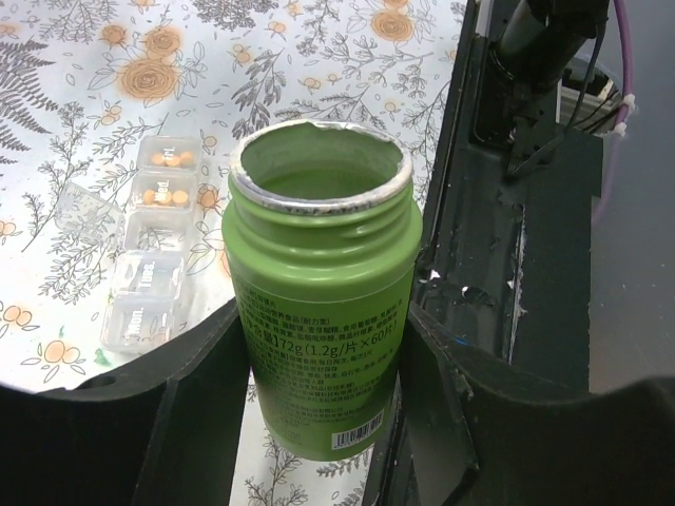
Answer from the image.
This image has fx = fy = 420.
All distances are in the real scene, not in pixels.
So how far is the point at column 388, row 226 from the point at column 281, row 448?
7.6in

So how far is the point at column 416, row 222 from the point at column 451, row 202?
9.2in

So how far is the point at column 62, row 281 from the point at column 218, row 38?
9.1in

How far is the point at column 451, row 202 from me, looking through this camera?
12.5in

